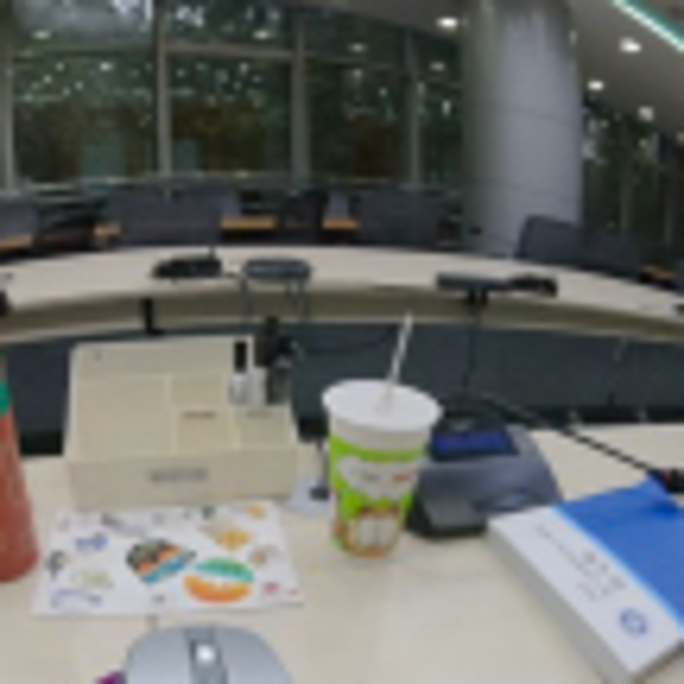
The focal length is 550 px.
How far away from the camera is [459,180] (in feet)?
19.532

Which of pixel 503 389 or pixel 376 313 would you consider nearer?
pixel 376 313

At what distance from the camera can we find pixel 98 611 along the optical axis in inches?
13.55

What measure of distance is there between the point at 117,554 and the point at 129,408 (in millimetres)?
160

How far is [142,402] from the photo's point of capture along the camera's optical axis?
530mm

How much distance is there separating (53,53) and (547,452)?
5061mm

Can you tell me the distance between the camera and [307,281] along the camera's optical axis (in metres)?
1.582

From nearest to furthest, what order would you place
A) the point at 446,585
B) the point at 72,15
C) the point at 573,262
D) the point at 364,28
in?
the point at 446,585, the point at 573,262, the point at 72,15, the point at 364,28

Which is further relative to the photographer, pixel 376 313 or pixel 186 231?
pixel 186 231

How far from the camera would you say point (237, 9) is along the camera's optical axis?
454.2 cm

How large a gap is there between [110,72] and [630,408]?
4864 mm

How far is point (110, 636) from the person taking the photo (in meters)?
0.323

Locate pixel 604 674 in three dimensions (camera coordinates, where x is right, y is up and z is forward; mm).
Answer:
(217, -225, 329)

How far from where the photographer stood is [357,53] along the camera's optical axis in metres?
5.141

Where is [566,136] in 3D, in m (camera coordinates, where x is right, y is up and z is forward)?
(1.781, 1.652, 3.750)

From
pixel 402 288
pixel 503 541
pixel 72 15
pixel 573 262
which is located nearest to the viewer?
pixel 503 541

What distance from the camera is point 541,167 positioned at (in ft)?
12.459

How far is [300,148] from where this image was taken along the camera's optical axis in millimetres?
5194

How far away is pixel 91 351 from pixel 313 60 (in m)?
5.276

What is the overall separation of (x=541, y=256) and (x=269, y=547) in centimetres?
359.9

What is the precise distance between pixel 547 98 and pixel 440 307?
2.923 m

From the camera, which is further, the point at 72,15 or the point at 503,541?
the point at 72,15

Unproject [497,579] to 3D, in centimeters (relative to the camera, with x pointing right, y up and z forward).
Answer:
(14.4, -19.4, 43.9)
